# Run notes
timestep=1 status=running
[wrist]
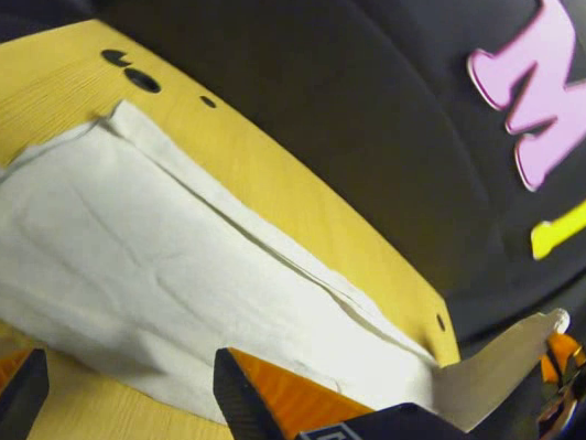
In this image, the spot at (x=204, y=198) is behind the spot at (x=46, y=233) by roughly 13.7 cm.
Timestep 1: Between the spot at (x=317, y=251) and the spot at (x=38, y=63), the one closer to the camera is the spot at (x=38, y=63).
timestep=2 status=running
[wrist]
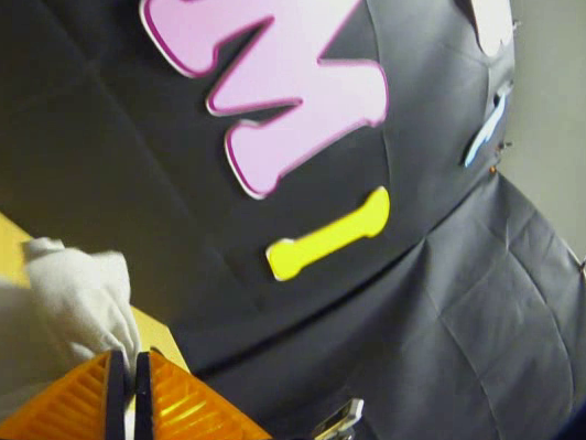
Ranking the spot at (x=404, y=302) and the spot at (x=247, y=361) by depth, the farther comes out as the spot at (x=404, y=302).
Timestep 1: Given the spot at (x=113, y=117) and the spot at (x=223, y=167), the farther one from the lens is the spot at (x=223, y=167).
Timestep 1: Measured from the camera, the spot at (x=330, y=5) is 38.5 cm away.
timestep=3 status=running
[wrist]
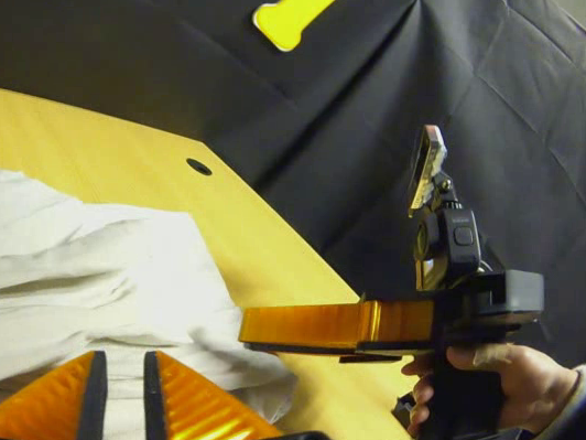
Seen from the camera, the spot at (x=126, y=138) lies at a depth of 47.9 cm.
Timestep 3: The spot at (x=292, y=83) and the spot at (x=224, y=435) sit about 77.0 cm from each other.
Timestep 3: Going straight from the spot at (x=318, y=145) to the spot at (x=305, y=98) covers 15.6 cm.
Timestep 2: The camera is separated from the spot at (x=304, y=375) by 103.0 cm.
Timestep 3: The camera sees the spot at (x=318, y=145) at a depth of 92.4 cm.
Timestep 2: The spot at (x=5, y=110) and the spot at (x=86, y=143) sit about 10.9 cm from each other.
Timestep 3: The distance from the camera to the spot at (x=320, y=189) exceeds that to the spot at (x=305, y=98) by 21.1 cm.
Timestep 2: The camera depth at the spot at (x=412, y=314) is 116.8 cm.
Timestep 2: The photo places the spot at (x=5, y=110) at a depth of 26.7 cm.
